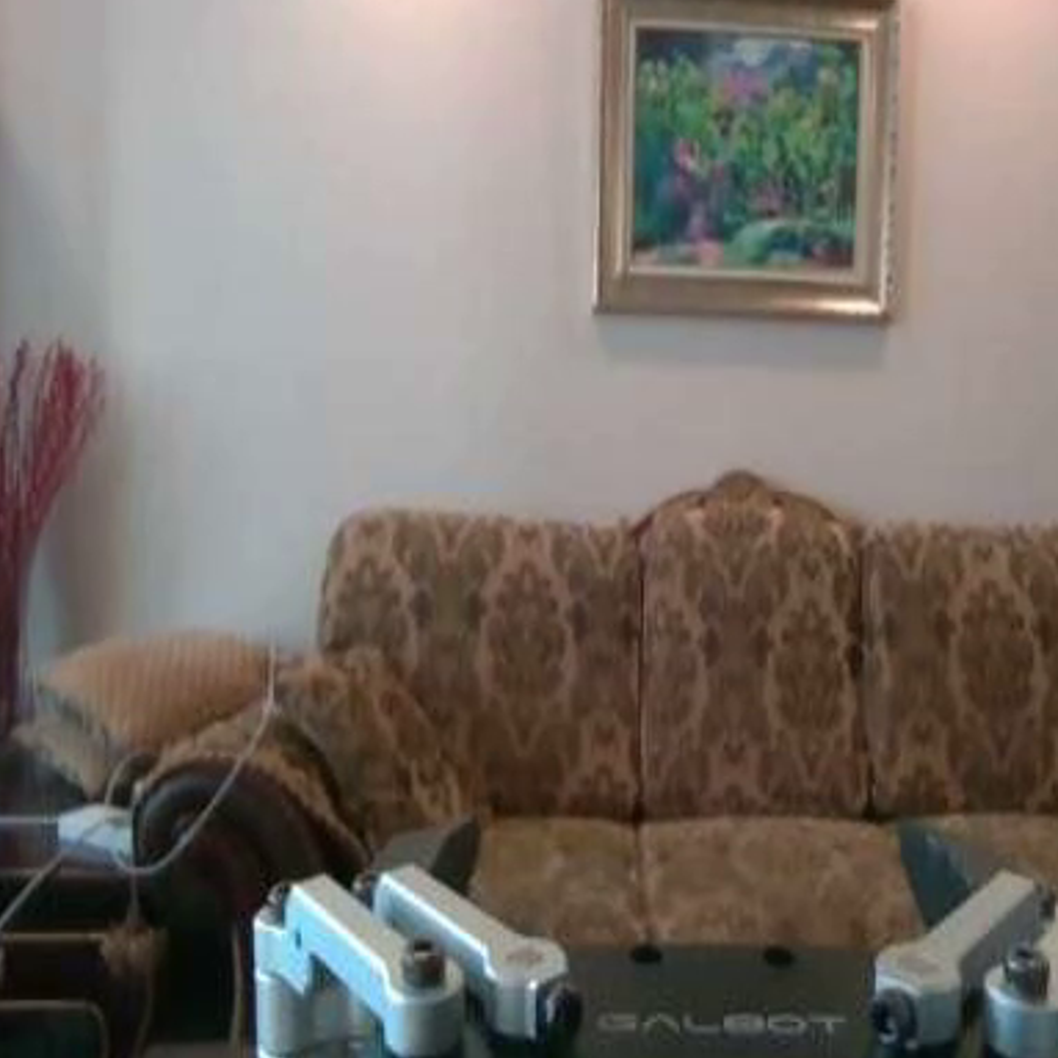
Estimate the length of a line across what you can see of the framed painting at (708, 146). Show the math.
Actual size: about 77.5 cm
Edges: (600, 145), (896, 150)
Size in pixels = sqrt((896 - 600)^2 + (150 - 145)^2) = 296 px
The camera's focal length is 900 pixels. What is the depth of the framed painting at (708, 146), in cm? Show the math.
Depth = focal length * actual size / size in pixels = 900 * 77.5 / 296 = 235.6 cm
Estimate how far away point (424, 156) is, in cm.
232.0
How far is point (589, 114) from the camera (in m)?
2.334
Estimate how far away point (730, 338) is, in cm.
237.8
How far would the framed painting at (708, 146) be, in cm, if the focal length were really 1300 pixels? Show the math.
Depth = focal length * actual size / size in pixels = 1300 * 77.5 / 296 = 340.4 cm
